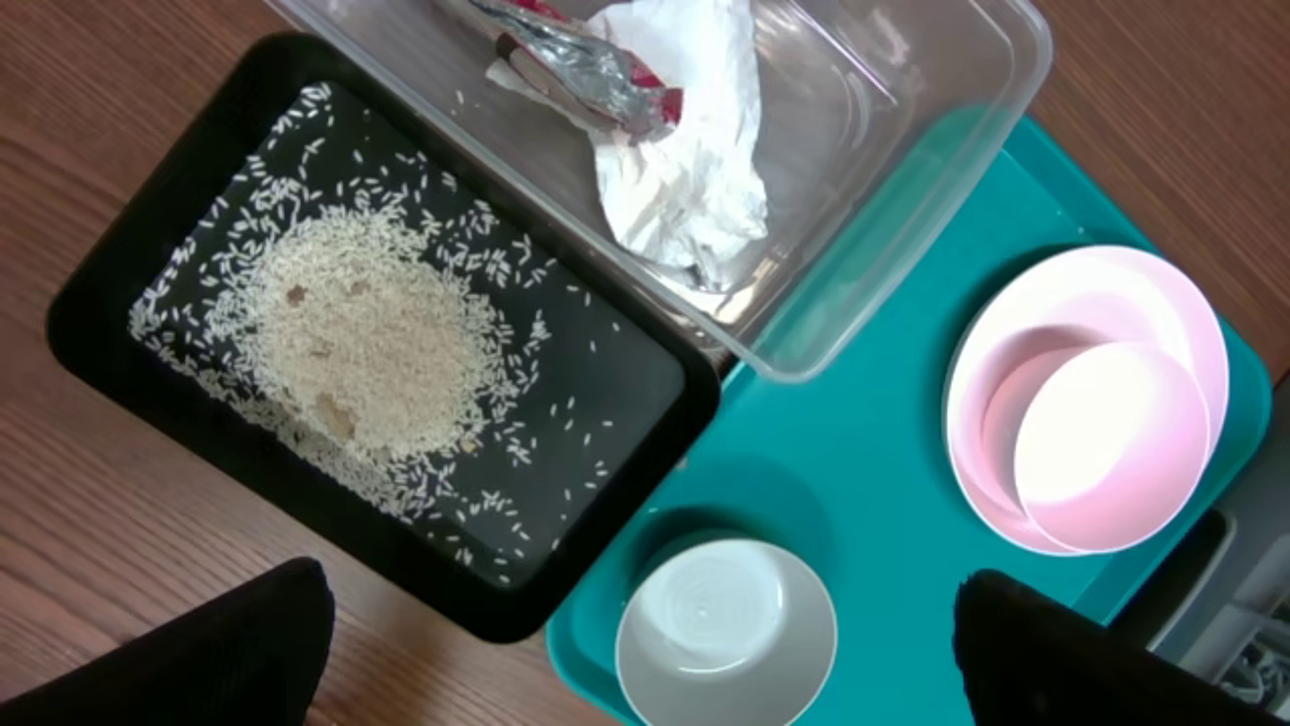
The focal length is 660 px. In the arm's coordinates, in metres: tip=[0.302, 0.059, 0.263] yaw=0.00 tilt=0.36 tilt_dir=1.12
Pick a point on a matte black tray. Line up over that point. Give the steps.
Matte black tray: at (607, 374)
Spot straight below the gripper: (567, 363)
Error right in the image: about 0.023 m
Error up in the image: about -0.007 m
Image right, in the arm's axes = (cos(yaw), sin(yaw)) = (cos(0.00), sin(0.00)) = (1.000, 0.000)
Image up, in the arm's axes = (-sin(yaw), cos(yaw)) = (0.000, 1.000)
Move = error right * image right + error up * image up = 0.023 * (1.000, 0.000) + (-0.007) * (0.000, 1.000) = (0.023, -0.007) m
Target = tip + move = (0.302, 0.059) + (0.023, -0.007) = (0.325, 0.052) m
Distance to move = sqrt(0.023^2 + (-0.007)^2) = 0.024 m
Lined up before the move (within 0.02 m)? 0.024 >= 0.02, so no
